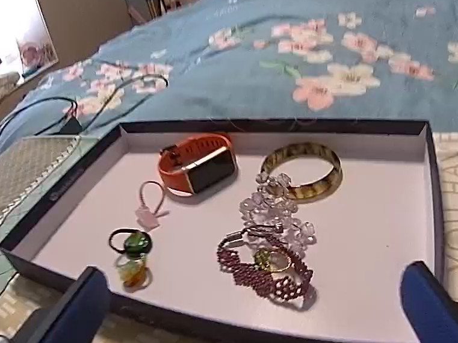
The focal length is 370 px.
Prompt: How wide is the orange watch at [198, 162], for grasping purposes? In cm, please. A rough figure will do.
Response: 6

Prompt: What's the spatial distance between the orange watch at [198, 162] and the pink charm at [148, 219]? In cm, please. A rough figure will do.
Response: 6

